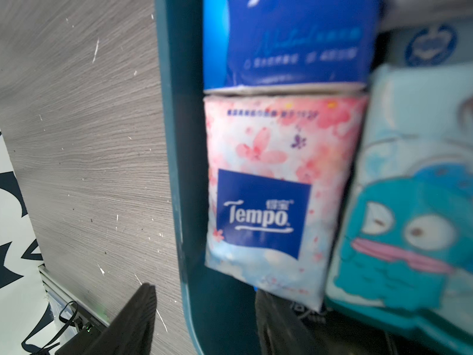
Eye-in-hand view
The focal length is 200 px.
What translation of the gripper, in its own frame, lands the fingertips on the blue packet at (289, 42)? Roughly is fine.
The gripper-frame move from the fingertips to the blue packet at (289, 42) is 2 cm right, 9 cm up and 0 cm forward.

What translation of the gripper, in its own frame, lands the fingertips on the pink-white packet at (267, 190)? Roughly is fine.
The gripper-frame move from the fingertips to the pink-white packet at (267, 190) is 2 cm right, 5 cm up and 0 cm back.

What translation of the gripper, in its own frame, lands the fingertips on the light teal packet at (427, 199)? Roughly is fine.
The gripper-frame move from the fingertips to the light teal packet at (427, 199) is 5 cm right, 6 cm up and 2 cm back.

